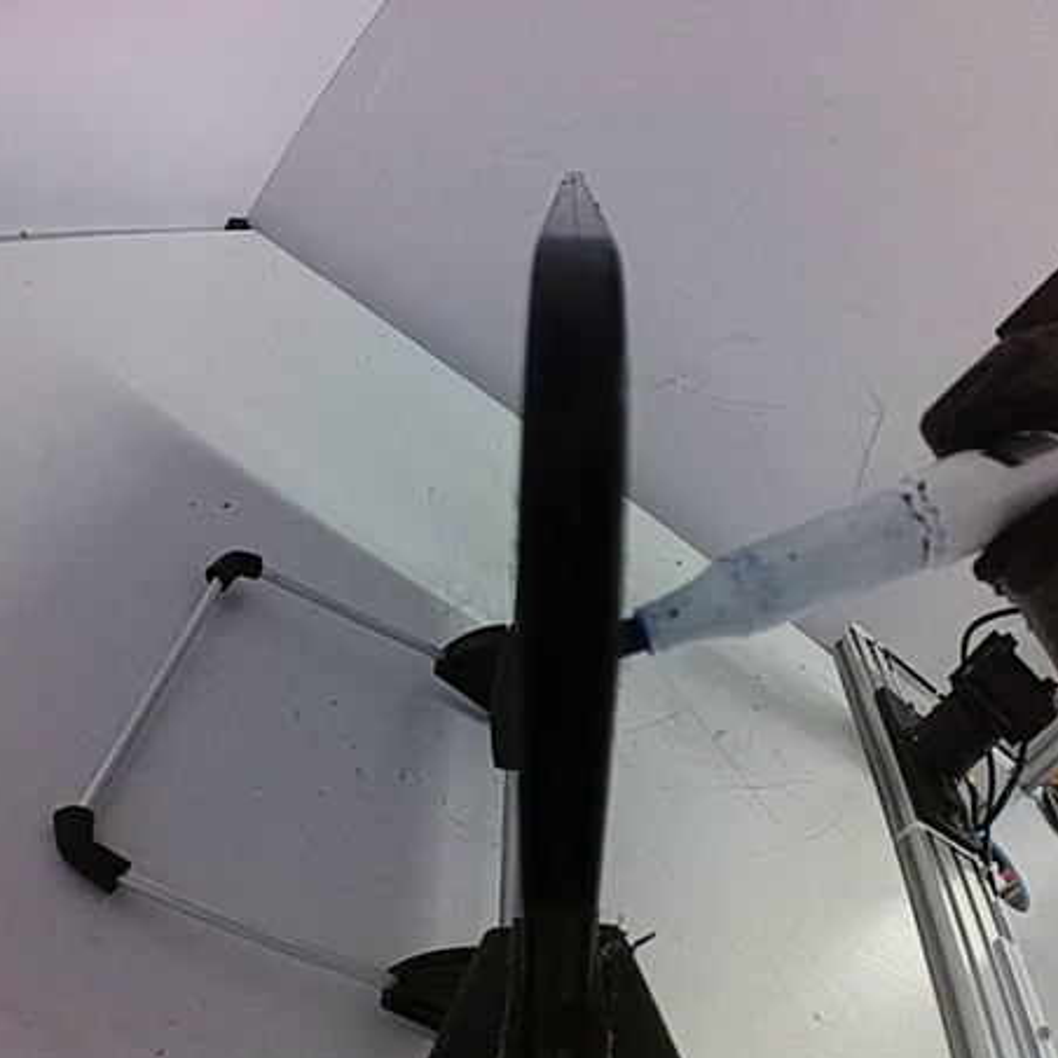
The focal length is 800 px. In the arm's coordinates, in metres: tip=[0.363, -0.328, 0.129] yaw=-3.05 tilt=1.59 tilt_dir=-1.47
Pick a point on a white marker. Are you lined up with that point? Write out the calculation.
White marker: pixel (946, 509)
Going straight down, the gripper lands at: (563, 951)
Error right in the image ≈ -0.001 m
Error up in the image ≈ 0.003 m
Image right, in the arm's axes = (cos(yaw), sin(yaw)) = (cos(-3.05), sin(-3.05)) = (-0.996, -0.091)
Image up, in the arm's axes = (-sin(yaw), cos(yaw)) = (0.091, -0.996)
Move = error right × image right + error up × image up = -0.001 × (-0.996, -0.091) + 0.003 × (0.091, -0.996) = (0.001, -0.003) m
New position = tip + move = (0.363, -0.328) + (0.001, -0.003) = (0.364, -0.331) m
Length of the move = √(0.001² + (-0.003)²) = 0.003 m
Lined up (within 0.02 m)? 0.003 < 0.02, so yes
